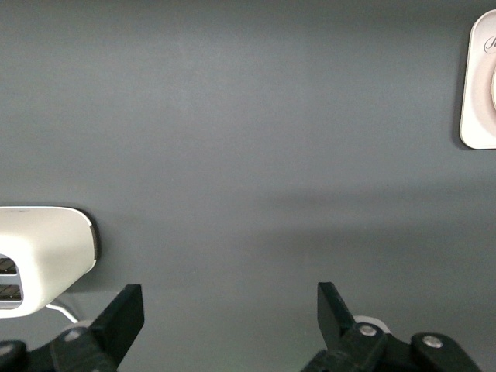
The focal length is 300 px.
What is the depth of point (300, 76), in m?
0.511
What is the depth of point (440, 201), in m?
0.551
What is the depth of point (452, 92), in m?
0.512
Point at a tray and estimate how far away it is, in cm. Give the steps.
Location: (470, 101)
Opposite edges: (477, 19), (477, 149)
Size in the image = 149 - 19 = 130 px
Real size ≈ 21.1 cm
Distance = focal length × real size / size in the image = 300 × 21.1 / 130 = 48.7 cm
